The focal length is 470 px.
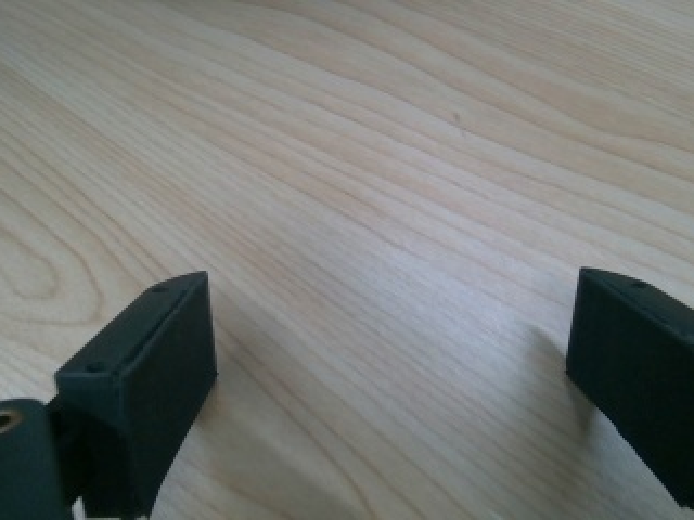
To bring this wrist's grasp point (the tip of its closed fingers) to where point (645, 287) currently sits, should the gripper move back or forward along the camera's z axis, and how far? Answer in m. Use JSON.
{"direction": "back", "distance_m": 0.035}

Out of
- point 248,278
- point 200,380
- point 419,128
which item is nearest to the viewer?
point 200,380

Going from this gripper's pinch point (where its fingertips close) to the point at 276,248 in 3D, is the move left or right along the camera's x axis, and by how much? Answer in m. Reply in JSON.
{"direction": "left", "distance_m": 0.027}

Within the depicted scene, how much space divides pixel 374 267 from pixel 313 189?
2.8 centimetres

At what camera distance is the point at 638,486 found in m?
0.091

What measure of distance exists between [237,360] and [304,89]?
8.6 centimetres

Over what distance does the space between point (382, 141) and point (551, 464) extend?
3.58 inches

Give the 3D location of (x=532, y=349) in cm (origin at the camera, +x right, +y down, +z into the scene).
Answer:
(4.1, 2.0, 10.5)

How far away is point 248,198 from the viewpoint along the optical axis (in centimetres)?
12.6

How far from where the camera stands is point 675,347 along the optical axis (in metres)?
0.063

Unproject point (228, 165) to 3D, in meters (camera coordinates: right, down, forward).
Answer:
(-0.033, -0.026, 0.132)

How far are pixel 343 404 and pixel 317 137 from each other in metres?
0.076

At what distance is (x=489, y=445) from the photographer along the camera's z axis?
95 millimetres

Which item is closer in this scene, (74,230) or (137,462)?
(137,462)

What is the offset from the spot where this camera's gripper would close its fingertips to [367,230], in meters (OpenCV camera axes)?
(-0.004, -0.014, 0.008)

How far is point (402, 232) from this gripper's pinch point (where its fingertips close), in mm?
16

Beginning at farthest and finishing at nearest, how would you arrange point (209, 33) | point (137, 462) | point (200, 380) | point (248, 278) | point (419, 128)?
point (209, 33)
point (419, 128)
point (248, 278)
point (200, 380)
point (137, 462)

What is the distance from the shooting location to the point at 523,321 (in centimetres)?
10.8

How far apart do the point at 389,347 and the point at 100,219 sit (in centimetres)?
8.2

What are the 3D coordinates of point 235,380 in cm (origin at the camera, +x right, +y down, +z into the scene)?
(-2.4, 2.6, 10.2)

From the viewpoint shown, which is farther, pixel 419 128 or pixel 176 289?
pixel 419 128

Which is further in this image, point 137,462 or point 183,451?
point 183,451

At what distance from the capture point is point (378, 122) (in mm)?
139

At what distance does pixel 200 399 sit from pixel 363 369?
34mm

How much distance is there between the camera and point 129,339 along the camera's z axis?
65 mm

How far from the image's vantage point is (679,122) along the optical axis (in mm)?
138

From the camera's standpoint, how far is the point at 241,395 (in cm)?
10.0
